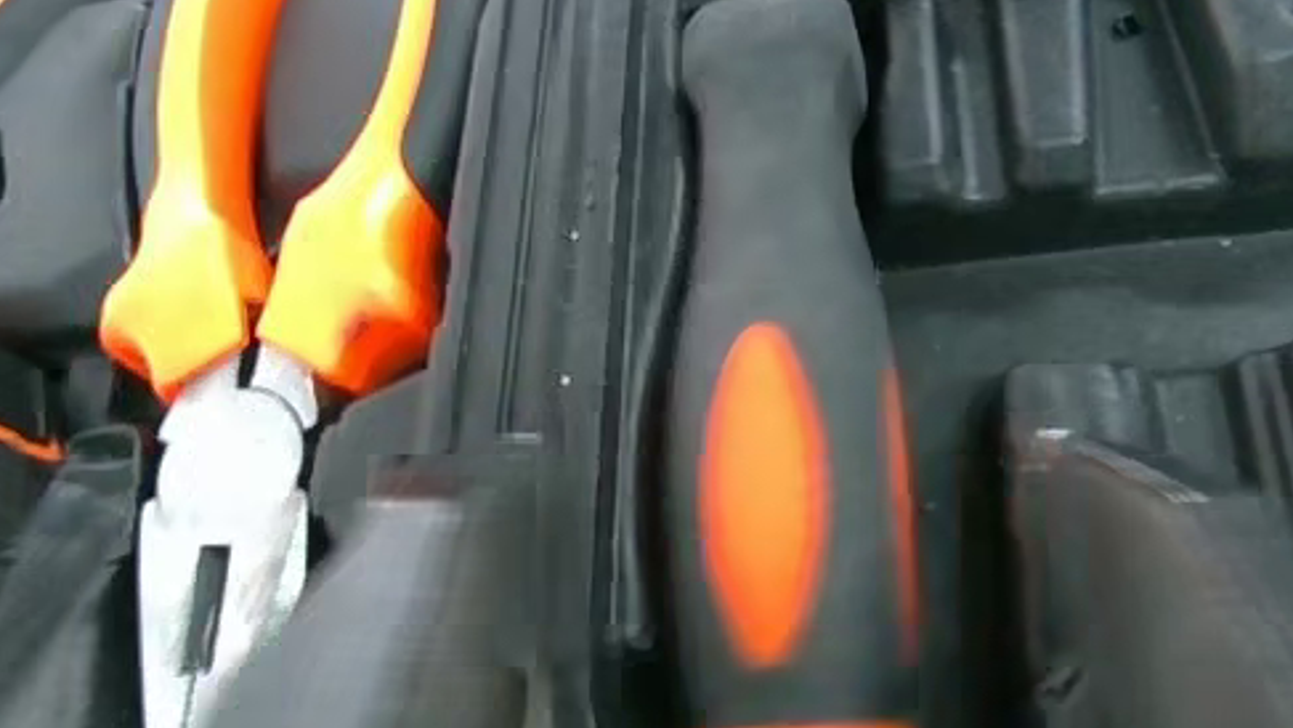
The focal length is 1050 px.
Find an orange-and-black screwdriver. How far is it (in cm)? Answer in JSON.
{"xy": [792, 506], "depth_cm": 10.1}
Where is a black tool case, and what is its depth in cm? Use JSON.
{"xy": [1204, 158], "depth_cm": 11.9}
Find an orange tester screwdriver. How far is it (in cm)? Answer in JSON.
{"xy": [343, 312], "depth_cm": 12.6}
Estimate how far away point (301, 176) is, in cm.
14.4
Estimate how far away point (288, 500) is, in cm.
12.0
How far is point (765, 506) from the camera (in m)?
0.101
